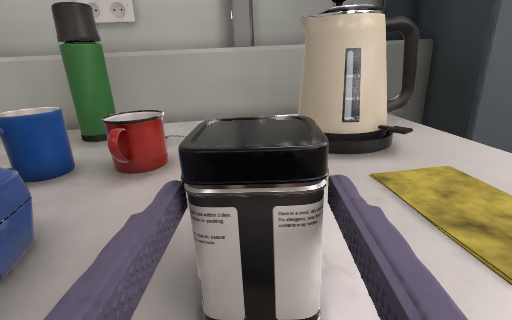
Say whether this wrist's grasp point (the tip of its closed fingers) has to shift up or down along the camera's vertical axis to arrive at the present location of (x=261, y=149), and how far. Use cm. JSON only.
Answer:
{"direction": "up", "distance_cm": 2.3}

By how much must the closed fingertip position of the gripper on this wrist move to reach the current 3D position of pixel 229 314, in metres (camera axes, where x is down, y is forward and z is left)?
(0.072, 0.002, 0.016)

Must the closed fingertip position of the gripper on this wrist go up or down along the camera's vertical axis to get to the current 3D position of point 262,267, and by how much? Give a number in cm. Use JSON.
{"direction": "down", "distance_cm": 4.0}

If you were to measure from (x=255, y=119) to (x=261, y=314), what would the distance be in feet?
0.397

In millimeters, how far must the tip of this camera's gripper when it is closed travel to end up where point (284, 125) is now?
44

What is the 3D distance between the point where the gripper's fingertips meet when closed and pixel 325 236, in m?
0.125

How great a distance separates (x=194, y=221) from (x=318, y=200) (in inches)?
2.57

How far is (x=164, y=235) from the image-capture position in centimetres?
12.9

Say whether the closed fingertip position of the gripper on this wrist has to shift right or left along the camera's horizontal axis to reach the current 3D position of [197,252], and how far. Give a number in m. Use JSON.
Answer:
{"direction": "left", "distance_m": 0.032}

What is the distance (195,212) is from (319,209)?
0.064 m

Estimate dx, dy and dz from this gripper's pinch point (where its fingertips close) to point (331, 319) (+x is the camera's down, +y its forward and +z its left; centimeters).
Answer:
(8.1, 1.4, -4.7)

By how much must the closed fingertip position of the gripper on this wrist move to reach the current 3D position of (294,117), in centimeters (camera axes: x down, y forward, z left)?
(-4.7, 3.0, -2.6)

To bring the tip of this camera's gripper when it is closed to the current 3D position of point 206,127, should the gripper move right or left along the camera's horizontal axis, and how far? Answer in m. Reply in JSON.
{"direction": "left", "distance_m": 0.031}

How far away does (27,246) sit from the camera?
10.20 inches

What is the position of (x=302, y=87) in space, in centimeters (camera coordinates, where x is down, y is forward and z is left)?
(-12.6, 50.6, -8.1)

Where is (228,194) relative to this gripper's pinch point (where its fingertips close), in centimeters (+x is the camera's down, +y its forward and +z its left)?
(-0.1, -2.5, 1.4)

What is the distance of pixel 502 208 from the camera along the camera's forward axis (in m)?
0.290

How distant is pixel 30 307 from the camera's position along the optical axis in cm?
20.1

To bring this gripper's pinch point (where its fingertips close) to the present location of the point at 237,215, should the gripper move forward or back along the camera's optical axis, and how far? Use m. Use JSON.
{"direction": "back", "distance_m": 0.020}

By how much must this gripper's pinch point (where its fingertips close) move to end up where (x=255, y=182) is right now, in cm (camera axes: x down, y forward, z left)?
(-0.7, -2.9, 0.0)
